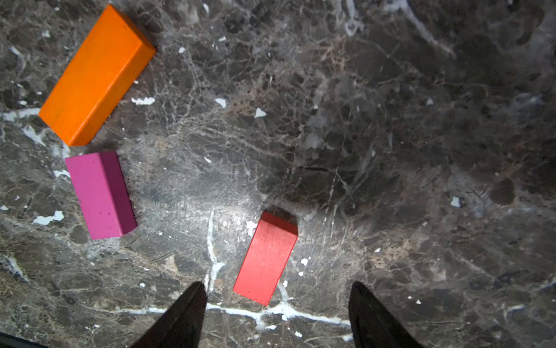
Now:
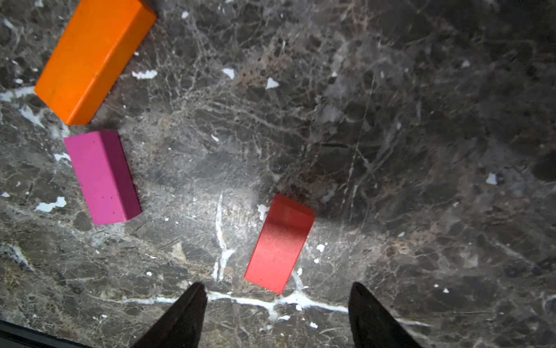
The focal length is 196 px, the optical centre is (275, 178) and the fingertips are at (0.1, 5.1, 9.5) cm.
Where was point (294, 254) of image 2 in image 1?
[280, 267]
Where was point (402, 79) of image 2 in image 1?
[375, 113]
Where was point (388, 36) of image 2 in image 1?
[363, 76]
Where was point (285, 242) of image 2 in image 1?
[271, 256]
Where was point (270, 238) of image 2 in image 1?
[257, 252]
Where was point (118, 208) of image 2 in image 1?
[115, 224]
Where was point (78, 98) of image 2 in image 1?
[80, 122]
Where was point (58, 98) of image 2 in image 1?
[62, 122]
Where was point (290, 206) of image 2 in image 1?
[276, 223]
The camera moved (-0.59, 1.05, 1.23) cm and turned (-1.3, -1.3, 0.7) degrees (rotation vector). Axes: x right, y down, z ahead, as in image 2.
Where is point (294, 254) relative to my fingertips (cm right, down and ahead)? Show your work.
Same point in image 1: (280, 267)
Lens distortion: small
Corrected for the turn = (280, 267) rotated by (1.3, 1.3, -0.7) degrees = (285, 262)
Parallax in x = 285 - 294 = -9 px, too small to triangulate
Depth ≈ 13.0 cm
Right of the camera ≈ 1.3 cm
Down from the camera ≈ 4.7 cm
From the fingertips = (right, down, depth) - fingertips = (1.3, 4.7, 13.0) - (0.1, 5.1, 9.5) = (1.2, -0.4, 3.5) cm
Between the fingers? no
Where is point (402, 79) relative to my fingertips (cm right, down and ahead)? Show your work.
Same point in image 1: (375, 113)
Lens distortion: small
Corrected for the turn = (375, 113) rotated by (1.3, 1.3, -0.7) degrees = (381, 106)
Parallax in y = 106 - 79 = 27 px
Pixels from centre = 106 - 178 = -72 px
Depth = (focal length * move down - pixels from centre * move ahead) / parallax = (196 * 1.05 - (-72) * 1.23) / 27 = (205.8 - (-88.56)) / 27 = 294.36 / 27 = 10.9 cm
Right of the camera ≈ 7.1 cm
Down from the camera ≈ -5.2 cm
From the fingertips = (right, down, depth) - fingertips = (7.1, -5.2, 10.9) - (0.1, 5.1, 9.5) = (7.0, -10.3, 1.4) cm
Between the fingers? no
